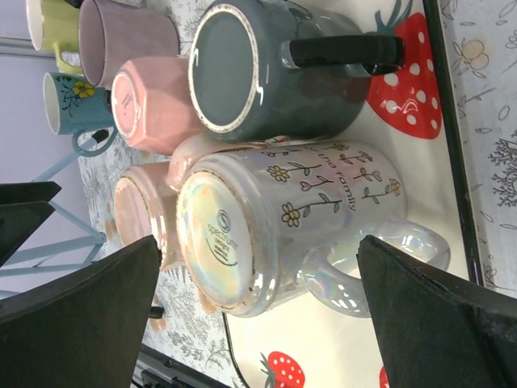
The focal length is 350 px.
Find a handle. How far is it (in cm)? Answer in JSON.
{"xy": [374, 52], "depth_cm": 17.5}
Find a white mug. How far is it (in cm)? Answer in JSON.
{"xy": [277, 202], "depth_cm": 15.5}
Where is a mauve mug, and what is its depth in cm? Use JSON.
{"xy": [124, 31], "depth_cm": 35.2}
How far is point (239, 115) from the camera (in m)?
0.195
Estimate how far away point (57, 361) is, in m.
0.074
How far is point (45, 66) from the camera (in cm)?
82.4
